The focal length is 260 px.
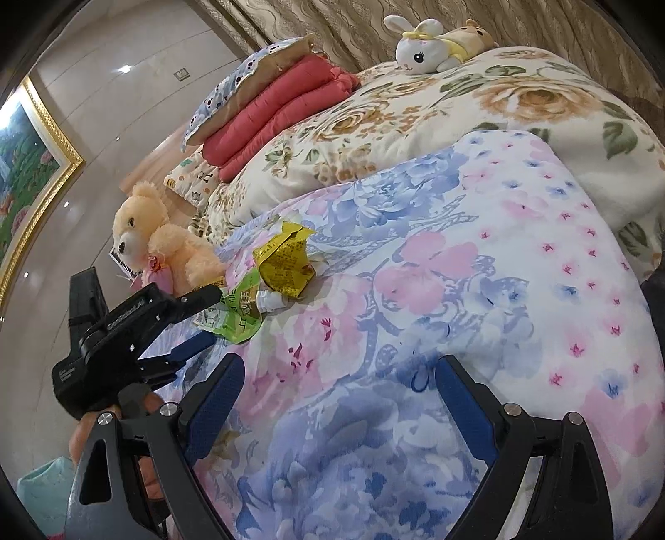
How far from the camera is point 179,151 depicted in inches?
38.99

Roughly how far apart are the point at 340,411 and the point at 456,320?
0.261 ft

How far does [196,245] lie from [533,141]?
1.520 ft

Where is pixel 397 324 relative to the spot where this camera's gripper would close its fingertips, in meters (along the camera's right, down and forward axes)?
(0.034, -0.013, 0.019)

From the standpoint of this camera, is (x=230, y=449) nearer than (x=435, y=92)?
Yes

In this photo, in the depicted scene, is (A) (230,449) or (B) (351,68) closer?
(A) (230,449)

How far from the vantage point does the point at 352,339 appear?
15.9 cm

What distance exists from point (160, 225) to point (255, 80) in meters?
0.605

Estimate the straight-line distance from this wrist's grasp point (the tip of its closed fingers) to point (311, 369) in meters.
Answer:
0.042

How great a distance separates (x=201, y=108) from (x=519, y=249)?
980mm

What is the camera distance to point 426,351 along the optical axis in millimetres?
125

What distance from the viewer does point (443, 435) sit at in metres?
0.094

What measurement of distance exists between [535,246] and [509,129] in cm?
19.1

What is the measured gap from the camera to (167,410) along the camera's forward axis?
6.7 centimetres

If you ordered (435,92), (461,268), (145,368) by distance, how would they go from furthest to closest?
(435,92) > (145,368) > (461,268)

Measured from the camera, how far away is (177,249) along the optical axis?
1.064 feet

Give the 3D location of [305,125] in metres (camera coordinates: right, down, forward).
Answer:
(-0.089, -0.431, 0.588)

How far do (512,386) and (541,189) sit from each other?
0.147 m

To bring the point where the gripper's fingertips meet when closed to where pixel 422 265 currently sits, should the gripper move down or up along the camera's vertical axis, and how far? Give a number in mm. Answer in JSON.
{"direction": "up", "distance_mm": 50}

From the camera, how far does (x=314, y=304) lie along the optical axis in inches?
7.88

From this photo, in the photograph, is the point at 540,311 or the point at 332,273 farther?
the point at 332,273

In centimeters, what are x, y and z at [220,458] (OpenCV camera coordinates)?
(-9.2, 13.5, 15.0)

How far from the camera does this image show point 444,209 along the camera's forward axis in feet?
0.599

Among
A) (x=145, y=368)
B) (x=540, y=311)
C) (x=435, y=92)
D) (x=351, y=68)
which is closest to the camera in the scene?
(x=540, y=311)

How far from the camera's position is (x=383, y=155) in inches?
13.23

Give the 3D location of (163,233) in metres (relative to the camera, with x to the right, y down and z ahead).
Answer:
(-0.255, -0.076, 0.306)

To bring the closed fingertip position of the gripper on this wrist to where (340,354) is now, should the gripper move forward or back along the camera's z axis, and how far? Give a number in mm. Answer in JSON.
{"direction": "forward", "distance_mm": 28}
